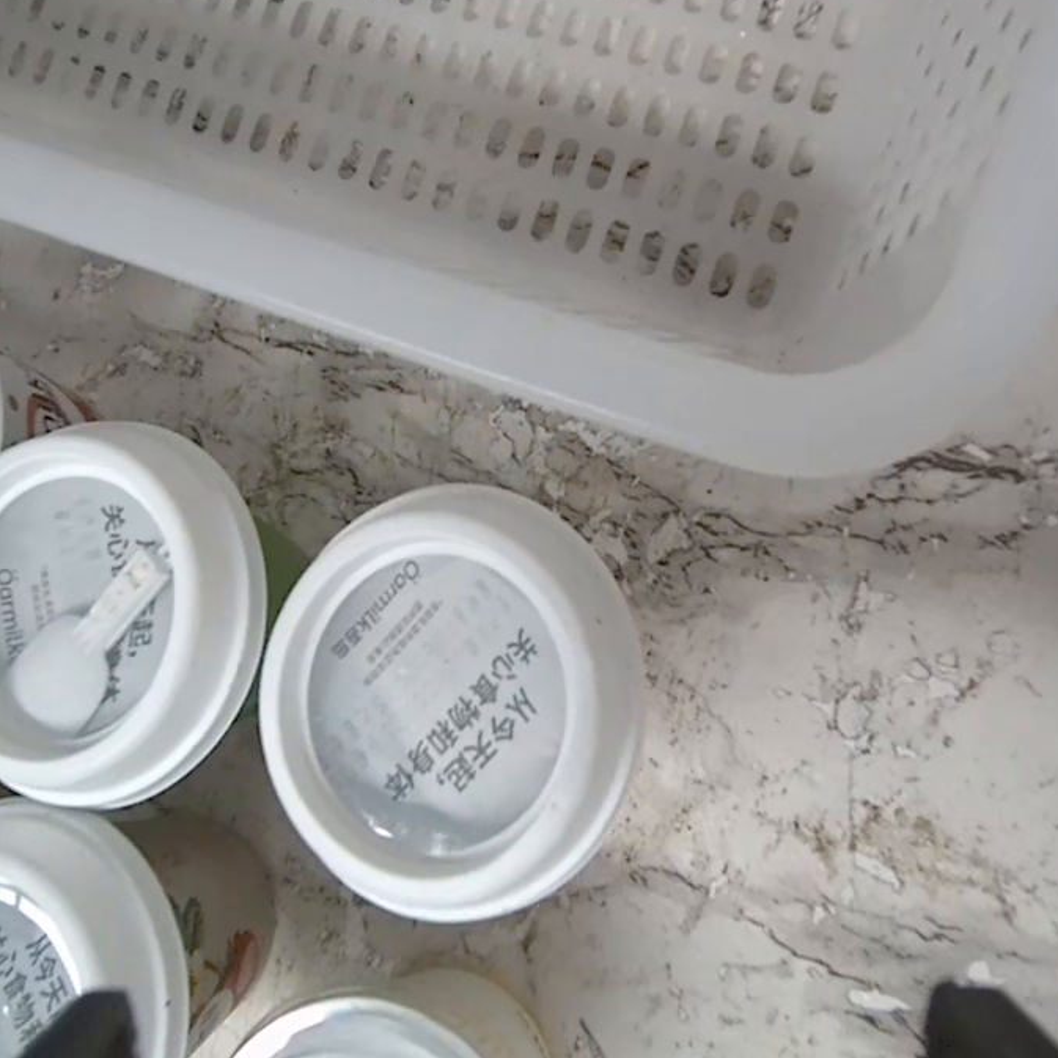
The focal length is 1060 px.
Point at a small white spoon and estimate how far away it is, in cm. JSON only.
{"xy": [66, 661], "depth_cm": 21.0}
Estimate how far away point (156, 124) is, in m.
0.30
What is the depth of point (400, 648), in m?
0.20
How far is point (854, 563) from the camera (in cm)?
24.5
